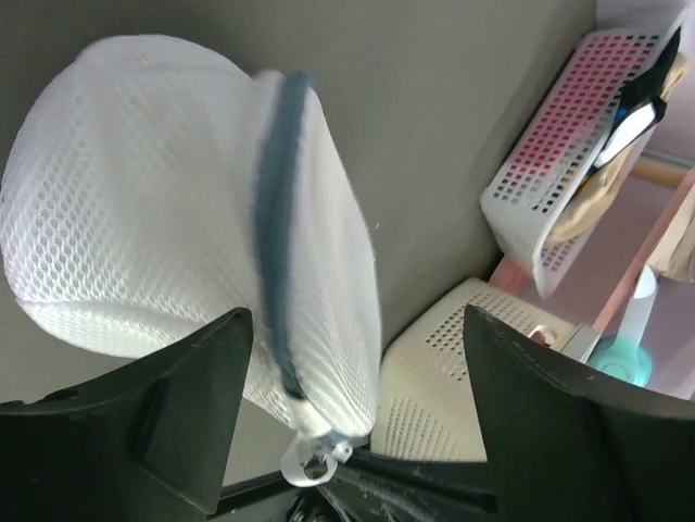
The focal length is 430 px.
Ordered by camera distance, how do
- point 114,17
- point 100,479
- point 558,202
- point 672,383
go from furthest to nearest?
point 672,383, point 558,202, point 114,17, point 100,479

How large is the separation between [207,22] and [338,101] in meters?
0.108

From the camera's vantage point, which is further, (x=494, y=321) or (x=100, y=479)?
(x=494, y=321)

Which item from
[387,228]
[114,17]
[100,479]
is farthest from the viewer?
[387,228]

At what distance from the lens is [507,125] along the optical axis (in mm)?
517

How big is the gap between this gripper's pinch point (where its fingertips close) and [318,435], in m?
0.054

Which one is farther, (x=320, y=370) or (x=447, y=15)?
(x=447, y=15)

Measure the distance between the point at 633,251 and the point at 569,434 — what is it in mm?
711

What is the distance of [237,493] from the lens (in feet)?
1.463

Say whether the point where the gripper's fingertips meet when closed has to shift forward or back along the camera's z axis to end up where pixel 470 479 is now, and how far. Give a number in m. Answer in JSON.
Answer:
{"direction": "forward", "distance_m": 0.043}

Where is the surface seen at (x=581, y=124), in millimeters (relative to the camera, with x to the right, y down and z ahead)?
(272, -164, 501)

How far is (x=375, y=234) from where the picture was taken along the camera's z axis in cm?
41.0

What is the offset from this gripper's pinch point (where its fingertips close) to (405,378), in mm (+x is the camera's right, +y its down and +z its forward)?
(65, 128, 386)

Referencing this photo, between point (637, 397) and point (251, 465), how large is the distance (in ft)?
1.459

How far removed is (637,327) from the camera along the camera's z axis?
0.592 meters

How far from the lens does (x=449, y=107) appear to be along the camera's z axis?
40.3 centimetres

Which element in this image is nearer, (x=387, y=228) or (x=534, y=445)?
(x=534, y=445)

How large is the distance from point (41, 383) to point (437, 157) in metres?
0.366

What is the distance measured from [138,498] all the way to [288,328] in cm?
7.5

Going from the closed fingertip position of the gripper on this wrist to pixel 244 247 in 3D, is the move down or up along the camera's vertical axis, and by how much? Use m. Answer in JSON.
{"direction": "up", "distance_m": 0.024}

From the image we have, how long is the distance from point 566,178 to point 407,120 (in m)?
0.234

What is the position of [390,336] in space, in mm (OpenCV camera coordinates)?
(48, 97, 551)

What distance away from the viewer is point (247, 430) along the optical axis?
40.4cm

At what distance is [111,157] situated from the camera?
15.0cm

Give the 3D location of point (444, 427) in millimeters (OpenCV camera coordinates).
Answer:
(109, 198, 503)

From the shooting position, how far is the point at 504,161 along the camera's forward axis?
563mm

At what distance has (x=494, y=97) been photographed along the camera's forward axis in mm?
460
